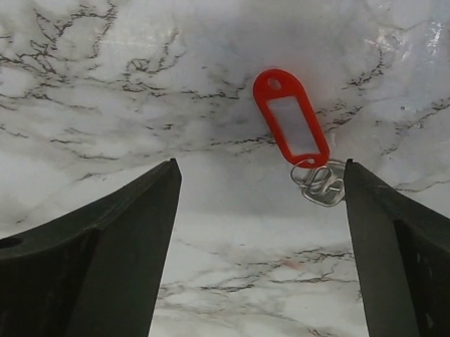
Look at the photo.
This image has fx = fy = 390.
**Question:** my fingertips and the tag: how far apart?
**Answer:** 31 millimetres

